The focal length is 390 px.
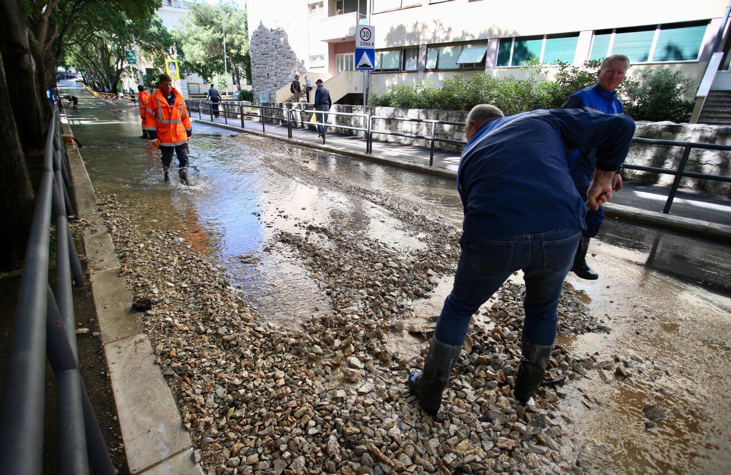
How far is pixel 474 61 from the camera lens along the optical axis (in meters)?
18.6

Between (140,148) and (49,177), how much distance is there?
10.6 metres

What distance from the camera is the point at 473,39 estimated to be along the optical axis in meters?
18.5

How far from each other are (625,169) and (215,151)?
10805 millimetres

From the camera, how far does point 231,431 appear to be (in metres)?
2.16

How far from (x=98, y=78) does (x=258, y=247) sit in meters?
78.2

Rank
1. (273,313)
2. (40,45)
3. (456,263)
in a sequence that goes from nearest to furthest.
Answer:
(273,313) < (456,263) < (40,45)

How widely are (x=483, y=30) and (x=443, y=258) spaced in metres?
17.3

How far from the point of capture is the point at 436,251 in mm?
4727

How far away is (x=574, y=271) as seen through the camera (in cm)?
434

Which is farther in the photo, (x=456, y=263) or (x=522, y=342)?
(x=456, y=263)

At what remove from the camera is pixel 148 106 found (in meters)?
7.07

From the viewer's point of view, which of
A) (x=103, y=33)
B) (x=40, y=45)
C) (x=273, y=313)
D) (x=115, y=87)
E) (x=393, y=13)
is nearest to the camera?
(x=273, y=313)

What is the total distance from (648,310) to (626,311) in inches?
10.0

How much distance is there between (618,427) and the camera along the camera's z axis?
231cm

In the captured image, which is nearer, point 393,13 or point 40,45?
point 40,45

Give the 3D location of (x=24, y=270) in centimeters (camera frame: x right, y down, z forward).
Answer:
(-120, 11, 136)

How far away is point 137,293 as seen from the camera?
11.4 ft

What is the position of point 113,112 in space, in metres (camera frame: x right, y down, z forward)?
(-17.52, -8.67, 26.89)

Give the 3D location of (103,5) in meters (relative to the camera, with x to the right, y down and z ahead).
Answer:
(-14.68, -13.04, 21.73)

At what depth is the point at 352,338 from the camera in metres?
3.00

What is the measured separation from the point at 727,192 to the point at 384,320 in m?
8.57

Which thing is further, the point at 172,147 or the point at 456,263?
the point at 172,147
